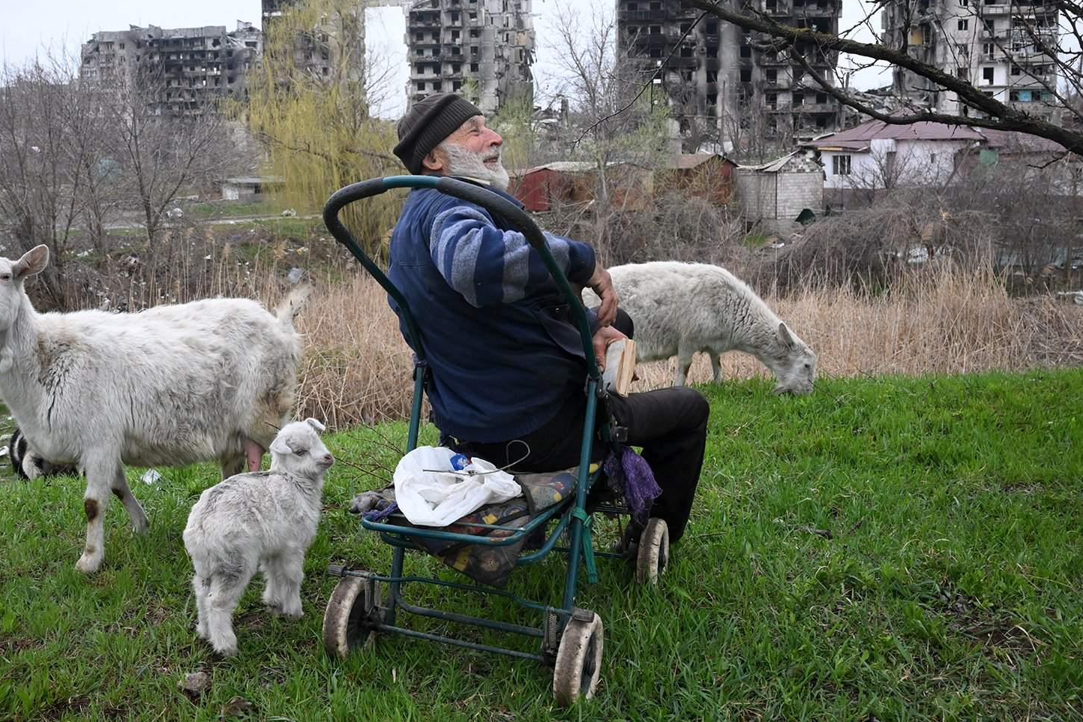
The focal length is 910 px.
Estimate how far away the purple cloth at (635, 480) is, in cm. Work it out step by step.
Edge pixels: (609, 452), (651, 512)
Real span ≈ 30.7 cm
Apparent span = √((651 - 609)² + (512 - 452)²) = 73 px
Depth = focal length · real span / apparent span = 910 · 30.7 / 73 = 382.7 cm
